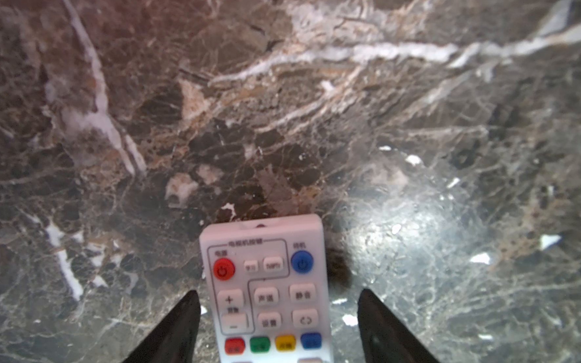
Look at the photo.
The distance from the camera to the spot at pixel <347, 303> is 11 cm.
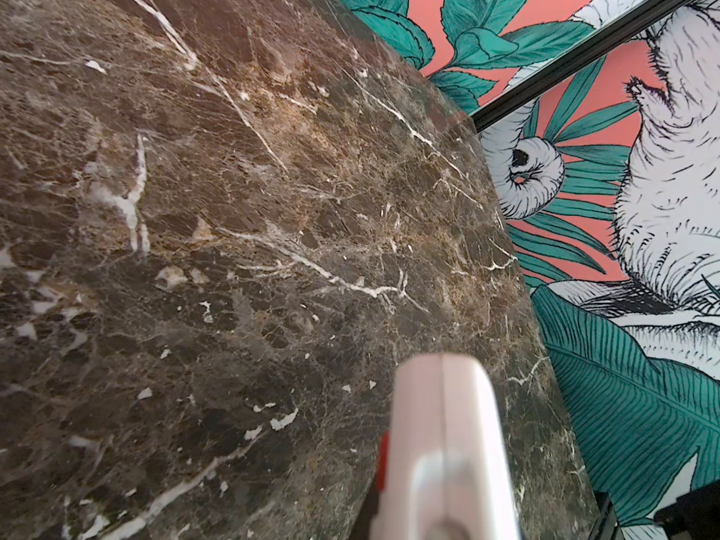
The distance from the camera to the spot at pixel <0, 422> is 18 cm.
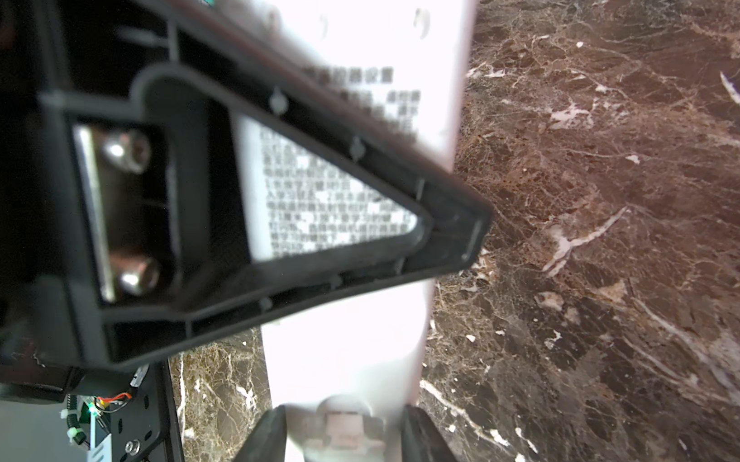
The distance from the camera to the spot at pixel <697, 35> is 28 cm.
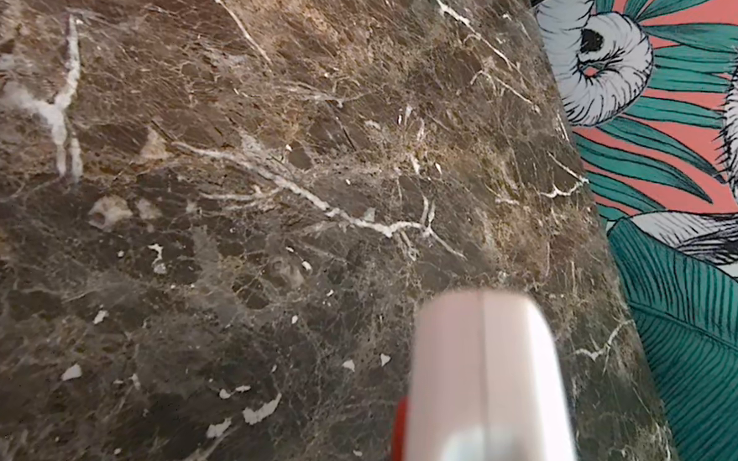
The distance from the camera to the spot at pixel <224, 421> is 26 cm.
